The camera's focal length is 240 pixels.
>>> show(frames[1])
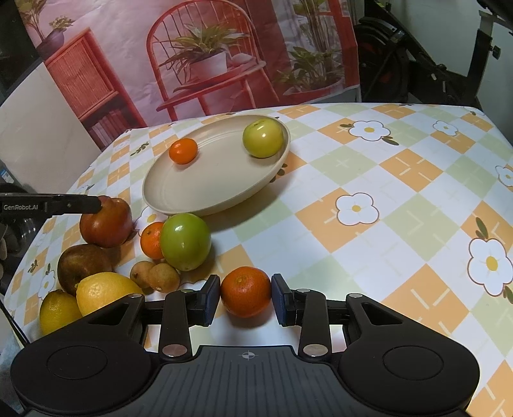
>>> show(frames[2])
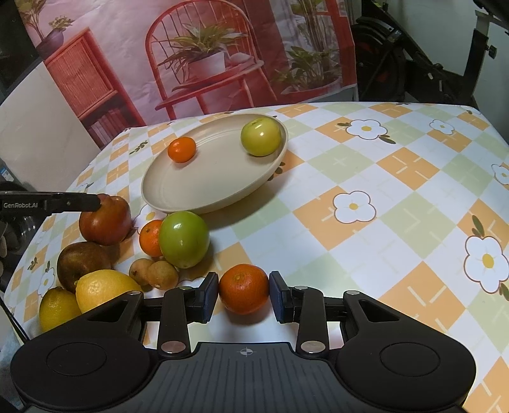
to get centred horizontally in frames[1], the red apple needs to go right.
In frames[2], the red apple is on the left.
